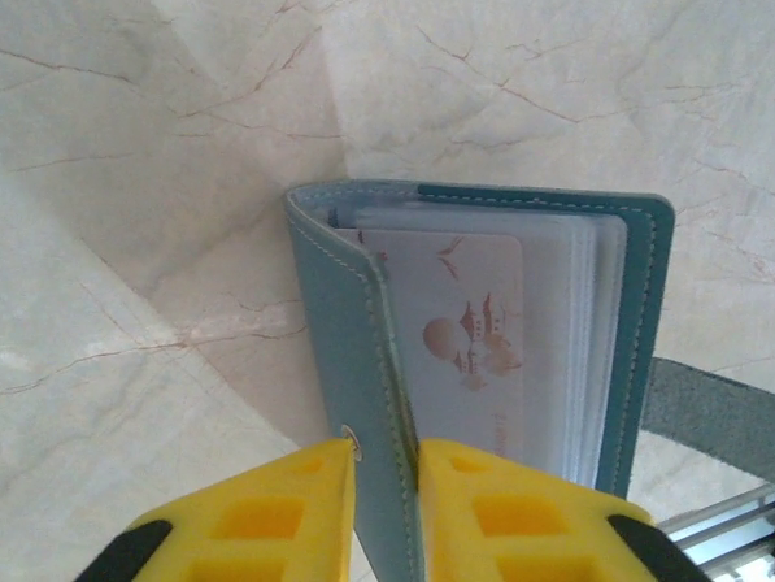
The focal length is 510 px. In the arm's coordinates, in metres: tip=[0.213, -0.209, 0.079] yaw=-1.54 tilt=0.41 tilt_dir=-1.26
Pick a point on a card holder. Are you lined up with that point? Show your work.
Card holder: at (384, 413)
Where the gripper would land: (383, 459)
Offset right in the image ≈ 0.001 m
Offset up in the image ≈ 0.009 m
Image right, in the arm's axes = (cos(yaw), sin(yaw)) = (cos(-1.54), sin(-1.54)) = (0.031, -1.000)
Image up, in the arm's axes = (-sin(yaw), cos(yaw)) = (1.000, 0.031)
Move = offset right × image right + offset up × image up = 0.001 × (0.031, -1.000) + 0.009 × (1.000, 0.031) = (0.009, -0.001) m
New position = tip + move = (0.213, -0.209) + (0.009, -0.001) = (0.222, -0.210) m
Distance to move = √(0.009² + (-0.001)²) = 0.009 m
Lined up (within 0.02 m)? 0.009 < 0.02, so yes
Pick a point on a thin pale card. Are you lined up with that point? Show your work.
Thin pale card: at (455, 282)
Where the gripper would land: (383, 459)
Offset right in the image ≈ 0.028 m
Offset up in the image ≈ 0.023 m
Image right, in the arm's axes = (cos(yaw), sin(yaw)) = (cos(-1.54), sin(-1.54)) = (0.031, -1.000)
Image up, in the arm's axes = (-sin(yaw), cos(yaw)) = (1.000, 0.031)
Move = offset right × image right + offset up × image up = 0.028 × (0.031, -1.000) + 0.023 × (1.000, 0.031) = (0.024, -0.027) m
New position = tip + move = (0.213, -0.209) + (0.024, -0.027) = (0.237, -0.236) m
Distance to move = √(0.024² + (-0.027)²) = 0.036 m
Lined up (within 0.02 m)? 0.036 ≥ 0.02, so no
